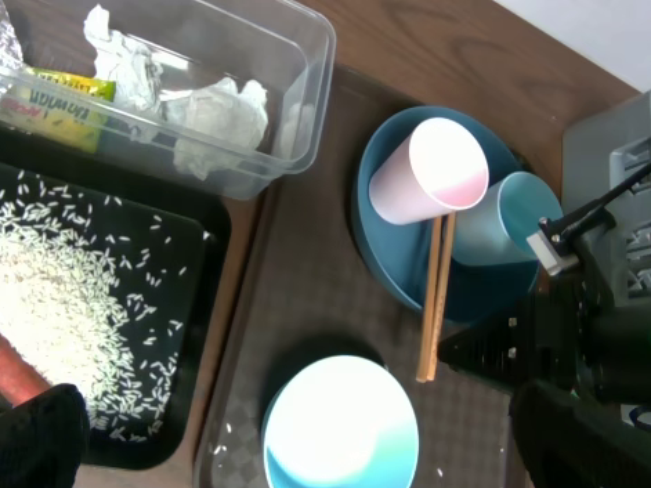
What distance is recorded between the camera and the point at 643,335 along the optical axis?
25.1 centimetres

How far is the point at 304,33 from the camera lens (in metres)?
0.339

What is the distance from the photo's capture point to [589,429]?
75 millimetres

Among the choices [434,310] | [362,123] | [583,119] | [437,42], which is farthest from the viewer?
[583,119]

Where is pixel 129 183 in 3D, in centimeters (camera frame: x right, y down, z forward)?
(-14.8, -4.6, 32.7)

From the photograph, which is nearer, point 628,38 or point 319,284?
point 319,284

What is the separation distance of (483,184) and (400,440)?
0.210 m

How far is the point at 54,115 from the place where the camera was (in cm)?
27.8

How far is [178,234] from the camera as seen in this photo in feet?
1.122

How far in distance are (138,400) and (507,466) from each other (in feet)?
1.099

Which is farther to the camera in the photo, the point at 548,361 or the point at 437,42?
the point at 437,42

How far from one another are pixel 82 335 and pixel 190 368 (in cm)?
7.7

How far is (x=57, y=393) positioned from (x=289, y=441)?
282mm

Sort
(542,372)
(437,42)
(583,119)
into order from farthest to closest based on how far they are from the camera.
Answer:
1. (583,119)
2. (437,42)
3. (542,372)

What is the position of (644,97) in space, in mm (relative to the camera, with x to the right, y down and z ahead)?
(339, -156, 498)

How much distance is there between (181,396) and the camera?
31.0 cm

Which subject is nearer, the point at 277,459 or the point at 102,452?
the point at 102,452

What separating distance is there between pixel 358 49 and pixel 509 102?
204mm

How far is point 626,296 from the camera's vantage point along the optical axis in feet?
1.474

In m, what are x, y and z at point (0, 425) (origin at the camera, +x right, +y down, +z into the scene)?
(-0.053, 0.029, 0.069)

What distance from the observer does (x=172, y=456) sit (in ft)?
1.000

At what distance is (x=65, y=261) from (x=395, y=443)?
0.911 ft

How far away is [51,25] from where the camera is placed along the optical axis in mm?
336
